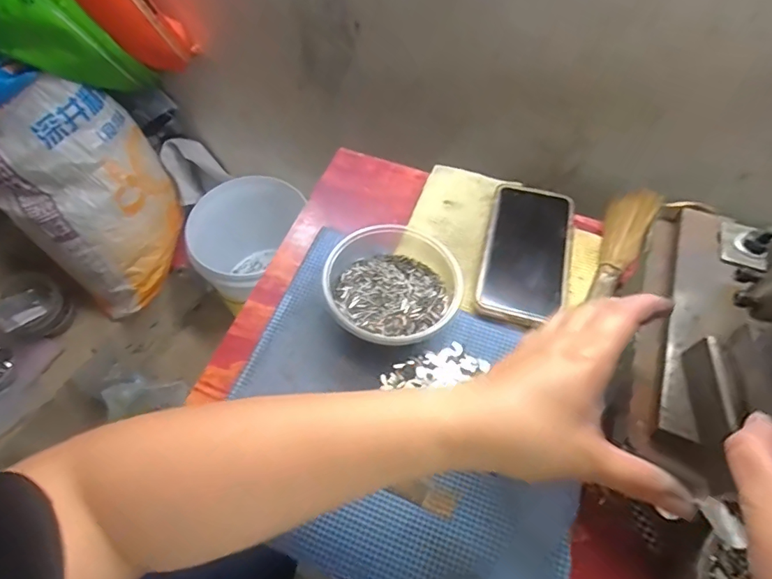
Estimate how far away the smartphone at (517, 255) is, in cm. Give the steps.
Edges: (543, 190), (516, 324)
Physical size parallel to the image plane ≈ 12.9 cm
Size in pixels = √((543 − 516)² + (324 − 190)²) = 137 px
Focal length ≈ 470 px
Depth = focal length × physical size / size in pixels = 470 × 12.9 / 137 = 44.3 cm
